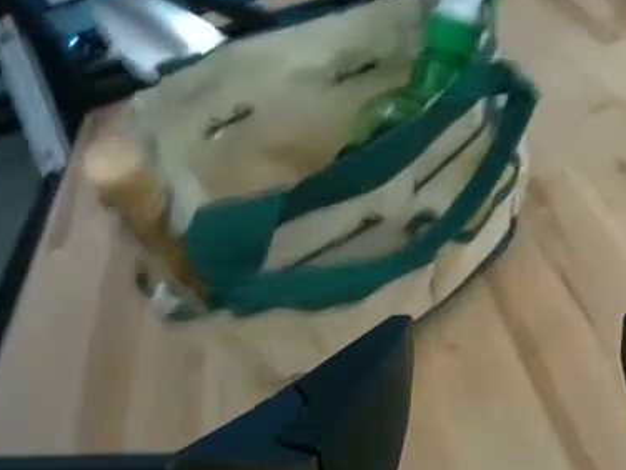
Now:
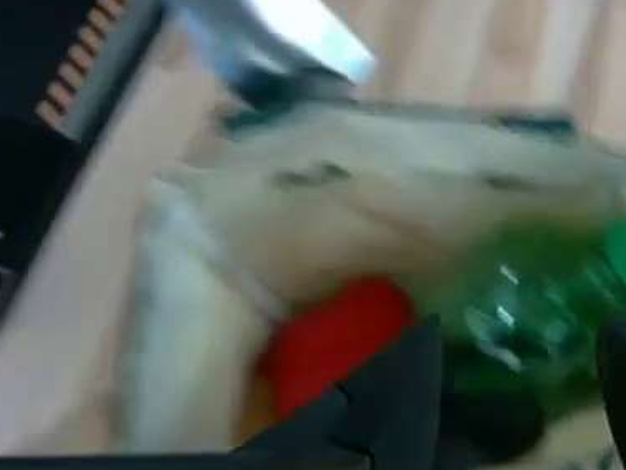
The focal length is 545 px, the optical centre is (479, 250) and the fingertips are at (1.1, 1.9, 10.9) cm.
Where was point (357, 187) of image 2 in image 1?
[259, 123]
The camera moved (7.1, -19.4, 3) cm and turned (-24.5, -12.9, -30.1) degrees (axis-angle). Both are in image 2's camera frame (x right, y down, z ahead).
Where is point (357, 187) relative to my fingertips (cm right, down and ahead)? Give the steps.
Same point in image 1: (259, 123)
Lens distortion: small
Corrected for the turn = (259, 123) rotated by (24.5, 12.9, 30.1) degrees = (529, -233)
Shift in y = -233 − 187 = -420 px
Pixels from centre = -233 − 250 = -483 px
Depth = (focal length × move down − pixels from centre × move ahead) ÷ shift = (545 × (-19.4) − (-483) × 3) ÷ (-420) = (-10573 − (-1449)) ÷ (-420) = -9124 ÷ (-420) = 21.7 cm
Right of the camera = (x − centre x) × depth ÷ focal length = (357 − 479) × 21.7 ÷ 545 = -4.9 cm
Down from the camera = (y − centre y) × depth ÷ focal length = (187 − 250) × 21.7 ÷ 545 = -2.5 cm
Offset = (right, down, depth) − fingertips = (-4.9, -2.5, 21.7) − (1.1, 1.9, 10.9) = (-6.0, -4.4, 10.8) cm
If I closed now, would that point be between the fingertips? no
